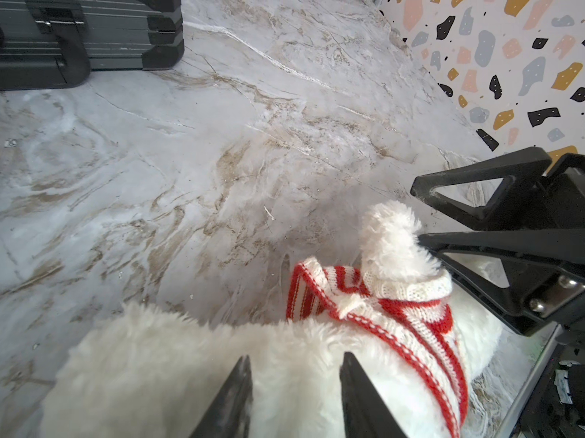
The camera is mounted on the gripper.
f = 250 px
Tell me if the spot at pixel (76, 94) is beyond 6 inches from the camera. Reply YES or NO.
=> YES
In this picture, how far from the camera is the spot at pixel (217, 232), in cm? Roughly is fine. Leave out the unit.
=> 25
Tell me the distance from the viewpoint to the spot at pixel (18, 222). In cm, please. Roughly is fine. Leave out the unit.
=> 20
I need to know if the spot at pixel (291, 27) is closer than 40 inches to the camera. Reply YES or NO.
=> YES
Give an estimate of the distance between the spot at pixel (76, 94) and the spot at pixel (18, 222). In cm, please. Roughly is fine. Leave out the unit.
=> 14
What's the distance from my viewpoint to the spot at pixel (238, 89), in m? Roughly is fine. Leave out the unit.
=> 0.34
